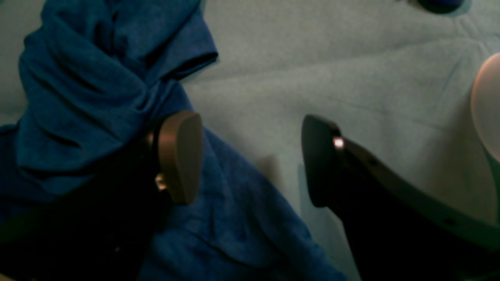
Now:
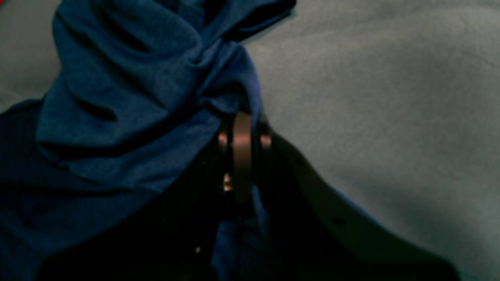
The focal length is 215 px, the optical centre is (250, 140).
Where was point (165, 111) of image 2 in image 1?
[120, 142]
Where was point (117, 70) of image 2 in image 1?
[78, 111]
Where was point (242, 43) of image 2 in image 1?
[180, 82]
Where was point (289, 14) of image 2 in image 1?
[215, 60]
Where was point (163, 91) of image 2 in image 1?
[117, 129]
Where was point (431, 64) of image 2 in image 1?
[308, 105]
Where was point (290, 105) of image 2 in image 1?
[216, 133]
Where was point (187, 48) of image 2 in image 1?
[133, 95]
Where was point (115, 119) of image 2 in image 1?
[79, 148]
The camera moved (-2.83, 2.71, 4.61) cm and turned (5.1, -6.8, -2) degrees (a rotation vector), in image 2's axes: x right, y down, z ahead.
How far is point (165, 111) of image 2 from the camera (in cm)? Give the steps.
Match in image 1: (120, 142)
Lens distortion: small
With the camera's turn undone = (120, 142) rotated by (-5.1, 6.8, 2) degrees = (152, 157)
Shift in y = 157 - 111 = 46 px
Pixels from centre = 157 - 140 = 17 px
Depth = (focal length × move down - pixels from centre × move ahead) / shift = (215 × 2.71 - 17 × 4.61) / 46 = (582.65 - 78.37) / 46 = 504.28 / 46 = 11.0 cm
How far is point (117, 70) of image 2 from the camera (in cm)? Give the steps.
Match in image 1: (78, 111)
Lens distortion: small
With the camera's turn undone = (78, 111) rotated by (-5.1, 6.8, 2) degrees = (118, 127)
Shift in y = 127 - 70 = 57 px
Pixels from centre = 127 - 140 = -13 px
Depth = (focal length × move down - pixels from centre × move ahead) / shift = (215 × 2.71 - (-13) × 4.61) / 57 = (582.65 - (-59.93)) / 57 = 642.58 / 57 = 11.3 cm
